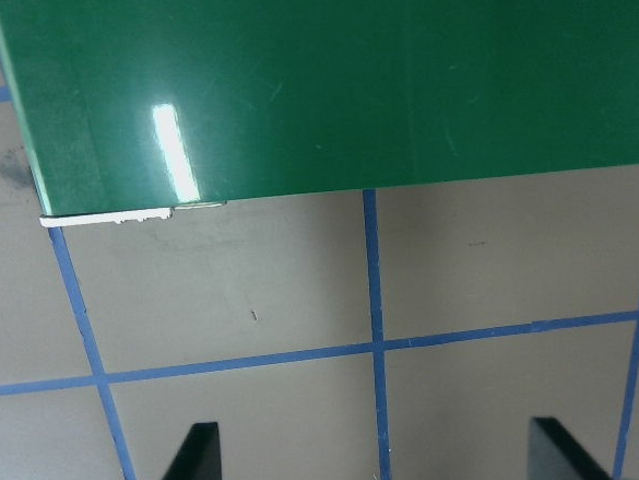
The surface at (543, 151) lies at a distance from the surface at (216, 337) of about 0.29m.
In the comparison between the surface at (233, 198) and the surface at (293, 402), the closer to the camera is the surface at (233, 198).
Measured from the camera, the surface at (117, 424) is 0.45m away.
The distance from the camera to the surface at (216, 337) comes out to 0.43m.
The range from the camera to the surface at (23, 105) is 0.29m.
